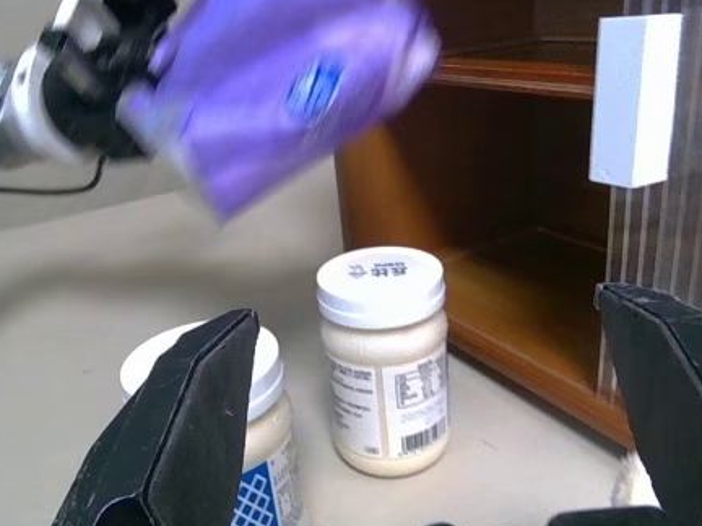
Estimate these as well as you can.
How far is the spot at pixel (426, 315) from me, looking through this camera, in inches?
The depth is 9.9 inches.
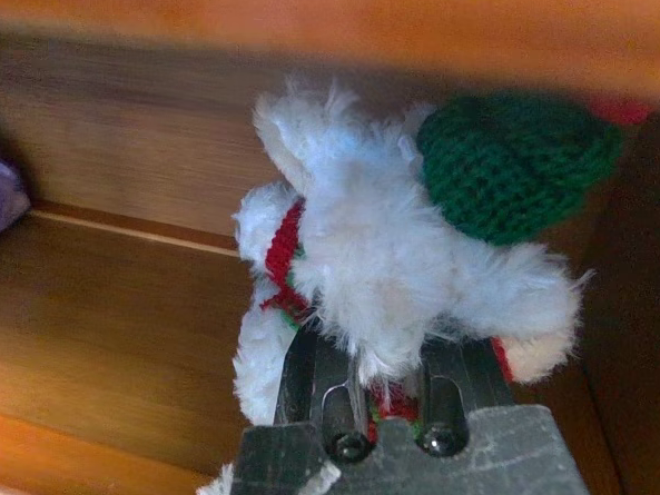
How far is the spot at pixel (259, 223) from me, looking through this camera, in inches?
The depth is 3.8 inches.
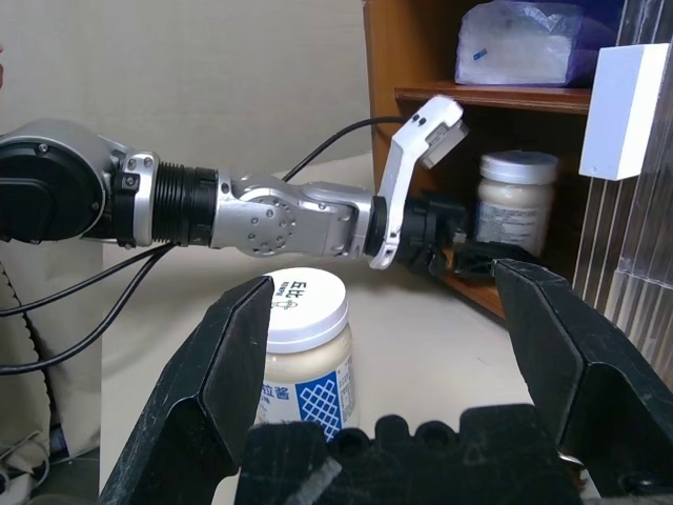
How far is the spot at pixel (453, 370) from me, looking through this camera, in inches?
The depth is 10.0 inches.
